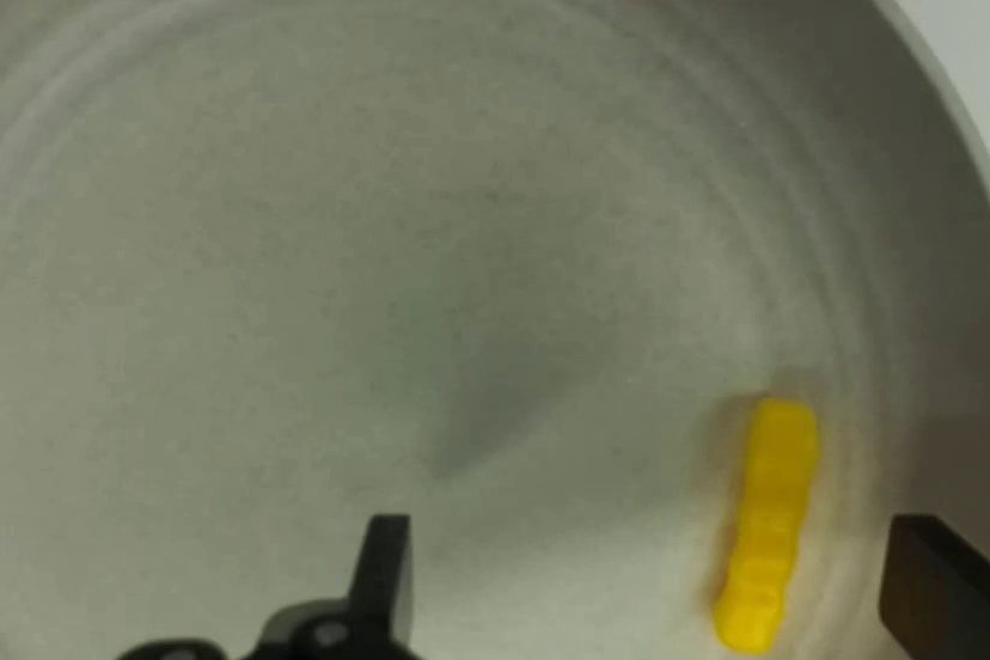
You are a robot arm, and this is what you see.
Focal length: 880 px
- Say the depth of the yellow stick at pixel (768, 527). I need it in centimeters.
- Close to 17.8cm.
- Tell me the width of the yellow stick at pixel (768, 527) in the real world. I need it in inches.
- roughly 0.5in
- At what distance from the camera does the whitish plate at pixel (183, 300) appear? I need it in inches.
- It's roughly 7.5in from the lens.
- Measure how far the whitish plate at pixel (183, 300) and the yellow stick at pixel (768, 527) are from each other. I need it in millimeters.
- approx 132mm
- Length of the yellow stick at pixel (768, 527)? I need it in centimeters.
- Looks like 5.3cm.
